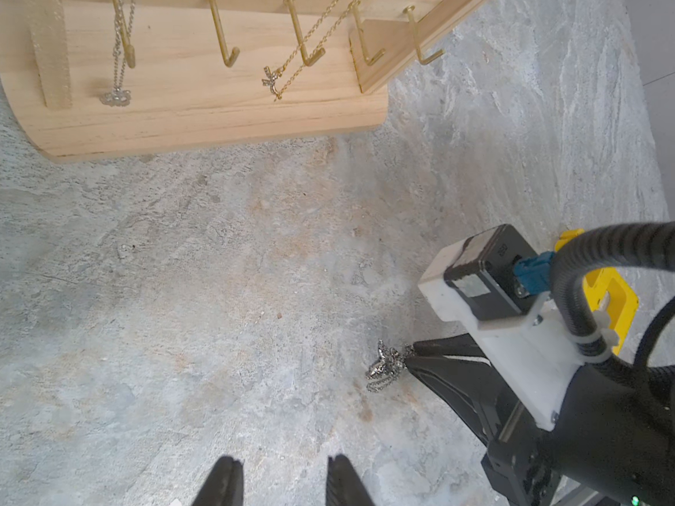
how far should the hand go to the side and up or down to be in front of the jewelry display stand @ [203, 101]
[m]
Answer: Depth aside, aligning with the jewelry display stand @ [203, 101] needs a move of 0.049 meters to the left and 0.057 meters up.
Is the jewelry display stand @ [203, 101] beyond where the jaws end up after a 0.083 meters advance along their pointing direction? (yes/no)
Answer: yes
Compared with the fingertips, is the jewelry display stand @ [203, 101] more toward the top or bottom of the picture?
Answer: The jewelry display stand @ [203, 101] is nearer the top of the picture than the fingertips.
